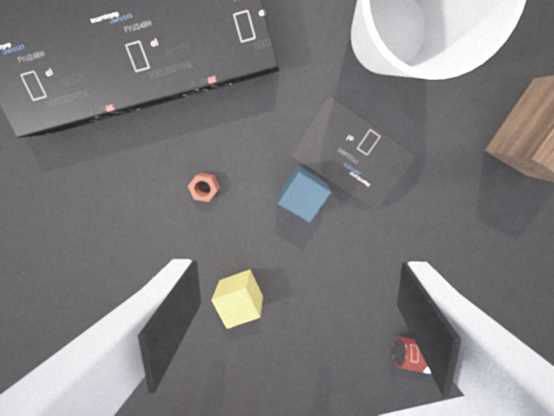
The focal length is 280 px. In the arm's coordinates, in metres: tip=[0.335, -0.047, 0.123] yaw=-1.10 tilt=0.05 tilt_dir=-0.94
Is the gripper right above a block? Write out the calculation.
Block: pixel (303, 194)
Where the gripper would land: (293, 206)
Offset right in the image: about 0.008 m
Offset up in the image: about 0.008 m
Image right, in the arm's axes = (cos(yaw), sin(yaw)) = (cos(-1.10), sin(-1.10)) = (0.454, -0.891)
Image up, in the arm's axes = (-sin(yaw), cos(yaw)) = (0.891, 0.454)
Move = offset right * image right + offset up * image up = 0.008 * (0.454, -0.891) + 0.008 * (0.891, 0.454) = (0.011, -0.003) m
Goal = tip + move = (0.335, -0.047) + (0.011, -0.003) = (0.346, -0.050) m
Distance to move = sqrt(0.011^2 + (-0.003)^2) = 0.011 m
Lined up (within 0.02 m)? 0.011 < 0.02, so yes
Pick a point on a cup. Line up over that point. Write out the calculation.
Cup: pixel (434, 19)
Where the gripper would land: (293, 206)
Offset right in the image: about 0.094 m
Offset up in the image: about 0.126 m
Image right, in the arm's axes = (cos(yaw), sin(yaw)) = (cos(-1.10), sin(-1.10)) = (0.454, -0.891)
Image up, in the arm's axes = (-sin(yaw), cos(yaw)) = (0.891, 0.454)
Move = offset right * image right + offset up * image up = 0.094 * (0.454, -0.891) + 0.126 * (0.891, 0.454) = (0.155, -0.027) m
Goal = tip + move = (0.335, -0.047) + (0.155, -0.027) = (0.490, -0.074) m
Distance to move = sqrt(0.155^2 + (-0.027)^2) = 0.157 m
Lined up already (within 0.02 m)? 0.157 >= 0.02, so no
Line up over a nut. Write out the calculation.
Nut: pixel (199, 193)
Where the gripper would land: (293, 206)
Offset right in the image: about -0.075 m
Offset up in the image: about 0.003 m
Image right, in the arm's axes = (cos(yaw), sin(yaw)) = (cos(-1.10), sin(-1.10)) = (0.454, -0.891)
Image up, in the arm's axes = (-sin(yaw), cos(yaw)) = (0.891, 0.454)
Move = offset right * image right + offset up * image up = -0.075 * (0.454, -0.891) + 0.003 * (0.891, 0.454) = (-0.031, 0.068) m
Goal = tip + move = (0.335, -0.047) + (-0.031, 0.068) = (0.304, 0.021) m
Distance to move = sqrt((-0.031)^2 + 0.068^2) = 0.075 m
Lined up already (within 0.02 m)? 0.075 >= 0.02, so no
